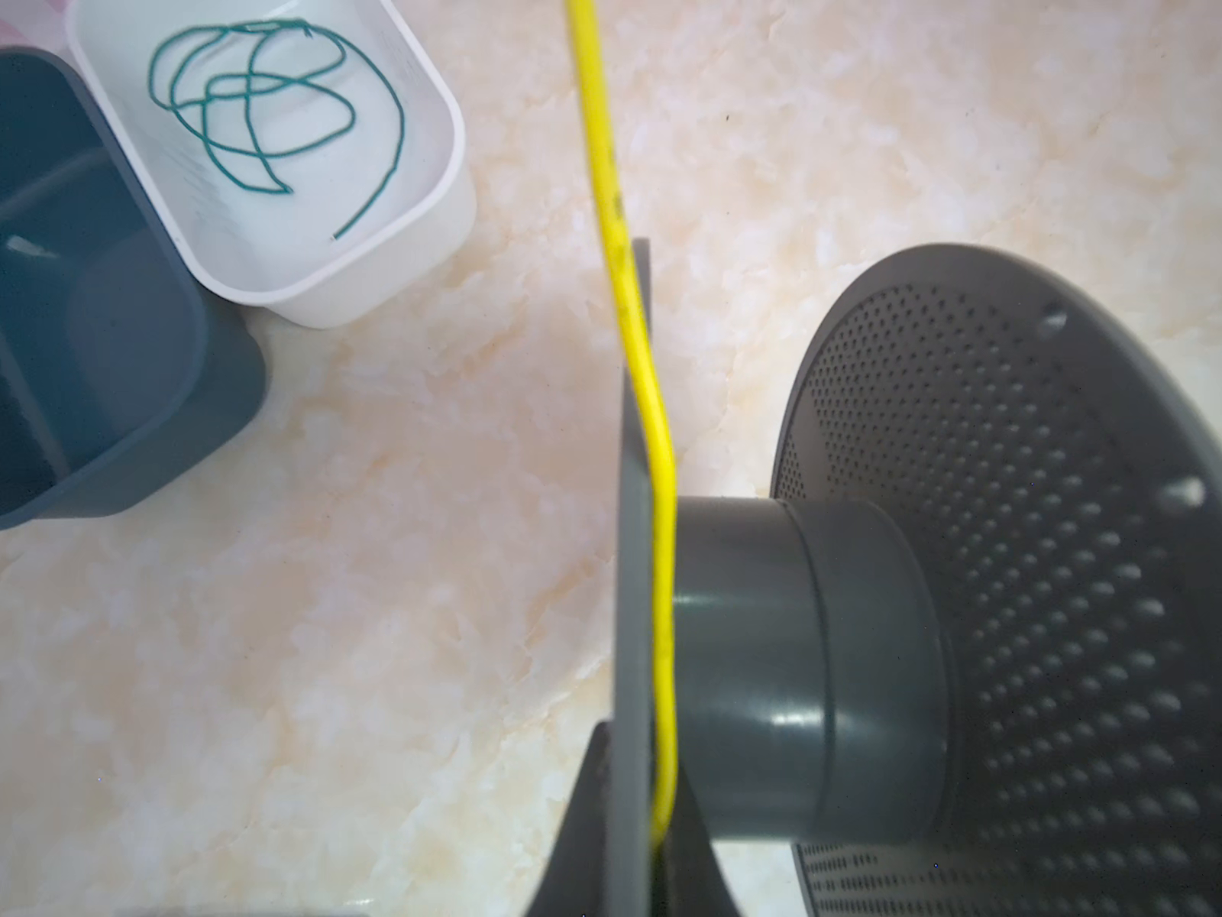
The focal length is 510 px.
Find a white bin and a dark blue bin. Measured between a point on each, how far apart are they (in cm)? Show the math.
White bin: pixel (258, 246), depth ≈ 33.4 cm
Dark blue bin: pixel (90, 374), depth ≈ 32.7 cm
Gap in the image plane ≈ 12.9 cm
Depth gap = 33.4 - 32.7 = 0.7 cm
Distance = √(gap in the image plane² + depth gap²) = √(12.9² + 0.7²) = 12.9 cm
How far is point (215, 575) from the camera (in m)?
0.308
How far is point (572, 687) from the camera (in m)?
0.295
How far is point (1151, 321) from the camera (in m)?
0.324
